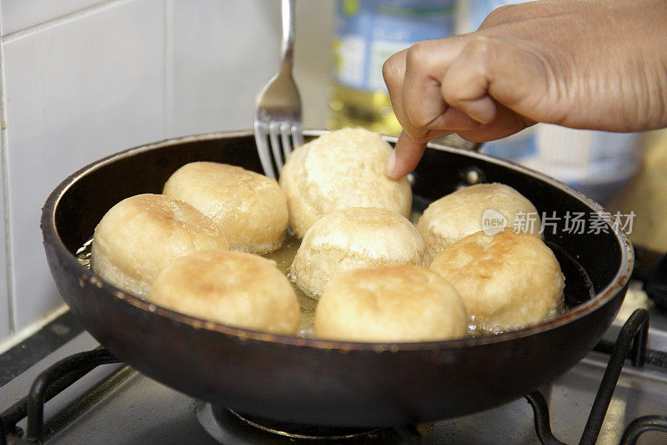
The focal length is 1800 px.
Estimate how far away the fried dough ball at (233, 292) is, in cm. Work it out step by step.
Endpoints: (153, 281), (300, 311)
Real size ≈ 6.2 cm
Size in the image = √((300 - 153)² + (311 - 281)²) = 150 px
Distance = focal length · real size / size in the image = 1800 · 6.2 / 150 = 74.4 cm
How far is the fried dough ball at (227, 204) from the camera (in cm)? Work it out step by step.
Endpoints: (180, 167), (281, 246)
Real size ≈ 5.9 cm
Size in the image = √((281 - 180)² + (246 - 167)²) = 128 px
Distance = focal length · real size / size in the image = 1800 · 5.9 / 128 = 83.0 cm
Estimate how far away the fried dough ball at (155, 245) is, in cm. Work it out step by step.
Endpoints: (95, 273), (200, 211)
Real size ≈ 5.3 cm
Size in the image = √((200 - 95)² + (273 - 211)²) = 122 px
Distance = focal length · real size / size in the image = 1800 · 5.3 / 122 = 78.2 cm
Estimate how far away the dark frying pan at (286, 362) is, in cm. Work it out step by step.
Endpoints: (40, 229), (632, 273)
Real size ≈ 23.9 cm
Size in the image = √((632 - 40)² + (273 - 229)²) = 594 px
Distance = focal length · real size / size in the image = 1800 · 23.9 / 594 = 72.4 cm
